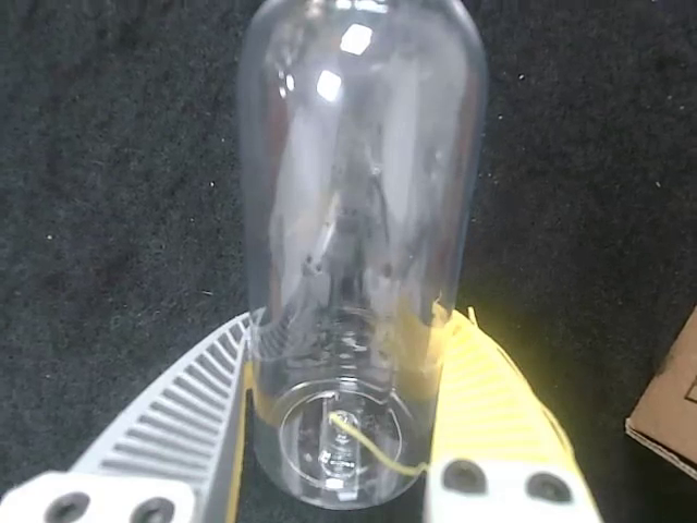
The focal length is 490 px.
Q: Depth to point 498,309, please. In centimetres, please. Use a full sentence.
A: Looking through the camera, point 498,309 is about 14.2 cm away.
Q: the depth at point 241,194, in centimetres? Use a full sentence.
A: Point 241,194 appears at a camera distance of 14.2 cm.
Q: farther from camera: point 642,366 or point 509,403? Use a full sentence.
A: Of the two, point 642,366 and point 509,403, the farther is point 642,366.
